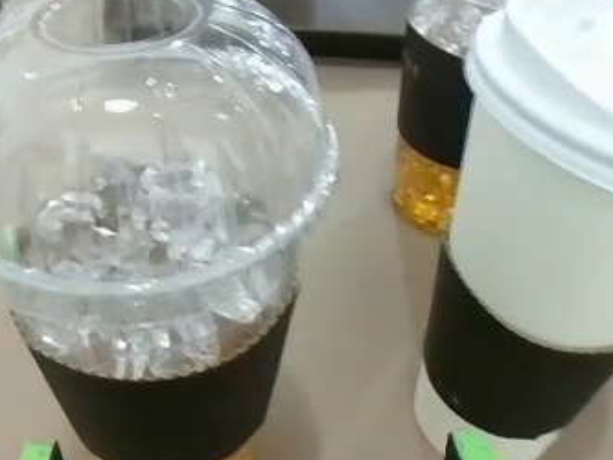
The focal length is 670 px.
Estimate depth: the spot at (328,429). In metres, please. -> The depth of the spot at (328,429) is 0.258 metres.
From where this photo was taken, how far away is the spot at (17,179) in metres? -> The distance from the camera to the spot at (17,179) is 0.118 metres.
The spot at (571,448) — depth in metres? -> Seen from the camera, the spot at (571,448) lies at a depth of 0.257 metres.
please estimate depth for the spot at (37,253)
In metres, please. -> Relative to the camera, the spot at (37,253) sits at a depth of 0.115 metres.
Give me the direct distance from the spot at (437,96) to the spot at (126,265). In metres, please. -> A string stretched from the spot at (437,96) to the spot at (126,265) would measure 0.209 metres.
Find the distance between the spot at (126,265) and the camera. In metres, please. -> Measured from the camera, the spot at (126,265) is 0.114 metres away.
